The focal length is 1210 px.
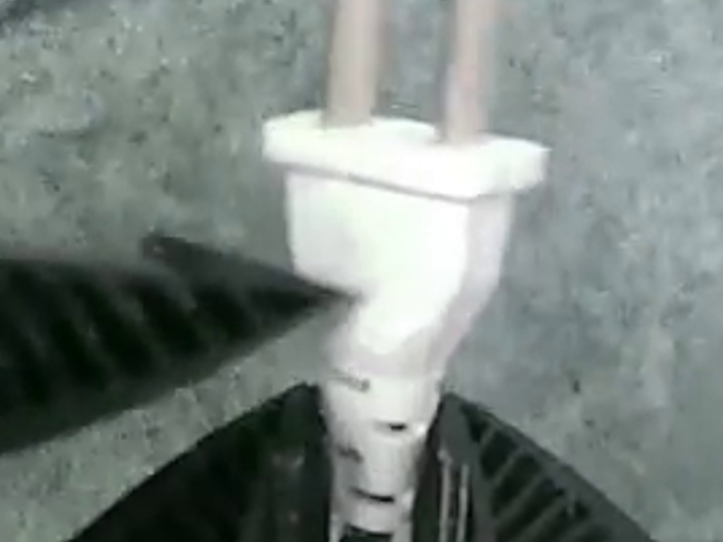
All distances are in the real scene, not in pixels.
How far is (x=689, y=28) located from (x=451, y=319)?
0.512 ft

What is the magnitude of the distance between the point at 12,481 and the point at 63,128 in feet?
0.22

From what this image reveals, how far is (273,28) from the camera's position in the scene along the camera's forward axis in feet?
0.81

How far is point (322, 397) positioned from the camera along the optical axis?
135 millimetres

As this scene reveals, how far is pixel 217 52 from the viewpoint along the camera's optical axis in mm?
245

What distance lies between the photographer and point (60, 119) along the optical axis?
24.1 cm

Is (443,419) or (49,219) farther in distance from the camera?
(49,219)

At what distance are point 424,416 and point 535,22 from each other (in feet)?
0.46

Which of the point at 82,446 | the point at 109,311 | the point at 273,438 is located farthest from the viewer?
the point at 82,446

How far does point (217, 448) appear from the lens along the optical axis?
0.12m

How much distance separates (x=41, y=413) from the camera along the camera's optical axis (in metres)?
0.10

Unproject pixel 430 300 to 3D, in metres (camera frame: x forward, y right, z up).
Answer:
(0.123, 0.007, -0.003)

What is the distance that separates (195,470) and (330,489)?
0.68 inches

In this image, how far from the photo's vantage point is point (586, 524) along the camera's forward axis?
0.11m

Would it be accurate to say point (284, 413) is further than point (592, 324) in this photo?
No

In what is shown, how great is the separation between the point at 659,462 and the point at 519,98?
0.268 ft

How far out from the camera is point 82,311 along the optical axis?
0.10 m

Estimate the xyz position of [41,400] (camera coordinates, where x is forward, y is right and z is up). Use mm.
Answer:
(97, -25, -10)

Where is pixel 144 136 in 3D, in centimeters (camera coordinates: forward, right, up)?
(24.2, -4.2, 2.7)

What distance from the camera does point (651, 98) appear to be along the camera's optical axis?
255 mm

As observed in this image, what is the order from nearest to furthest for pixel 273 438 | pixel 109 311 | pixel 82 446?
pixel 109 311 → pixel 273 438 → pixel 82 446

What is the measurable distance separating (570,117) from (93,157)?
0.10 meters

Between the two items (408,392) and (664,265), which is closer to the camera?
(408,392)
